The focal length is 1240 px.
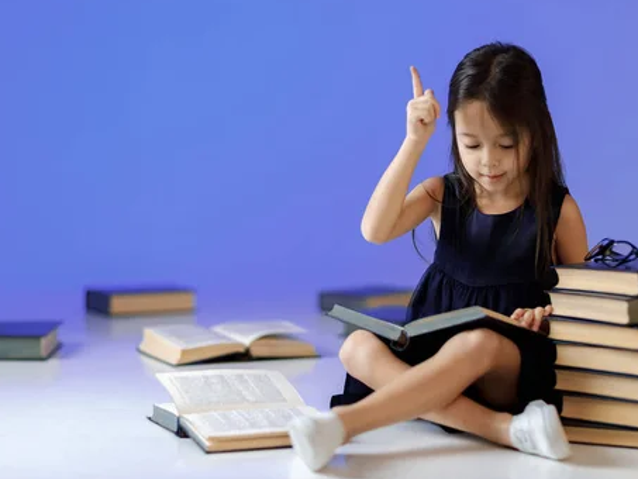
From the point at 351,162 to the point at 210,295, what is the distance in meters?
1.39

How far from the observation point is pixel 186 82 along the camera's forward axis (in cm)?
642

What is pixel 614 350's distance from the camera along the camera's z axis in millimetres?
2579

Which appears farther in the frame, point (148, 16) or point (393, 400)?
point (148, 16)

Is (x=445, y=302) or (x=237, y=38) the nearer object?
(x=445, y=302)

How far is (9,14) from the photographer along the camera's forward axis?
6140 mm

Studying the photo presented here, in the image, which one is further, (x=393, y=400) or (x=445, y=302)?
(x=445, y=302)

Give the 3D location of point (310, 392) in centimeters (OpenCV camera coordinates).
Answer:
(-2, 40, 329)

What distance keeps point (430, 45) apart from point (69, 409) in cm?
387

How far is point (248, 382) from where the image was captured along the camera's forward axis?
292cm

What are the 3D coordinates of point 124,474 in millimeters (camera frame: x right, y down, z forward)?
(-380, 459, 2440)

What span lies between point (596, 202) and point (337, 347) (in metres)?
2.37

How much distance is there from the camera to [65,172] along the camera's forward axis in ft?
20.3

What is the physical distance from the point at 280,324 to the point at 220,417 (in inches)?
50.7

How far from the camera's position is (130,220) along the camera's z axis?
6.24 m

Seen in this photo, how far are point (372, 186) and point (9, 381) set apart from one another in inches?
131

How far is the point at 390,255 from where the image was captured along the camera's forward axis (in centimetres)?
640

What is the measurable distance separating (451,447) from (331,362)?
1.18m

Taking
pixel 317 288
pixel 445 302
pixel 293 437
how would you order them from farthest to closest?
pixel 317 288
pixel 445 302
pixel 293 437

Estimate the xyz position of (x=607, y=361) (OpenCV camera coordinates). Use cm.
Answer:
(60, 26, 259)

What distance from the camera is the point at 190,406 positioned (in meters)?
2.76

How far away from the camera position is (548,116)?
296 centimetres

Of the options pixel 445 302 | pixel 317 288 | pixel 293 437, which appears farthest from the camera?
pixel 317 288
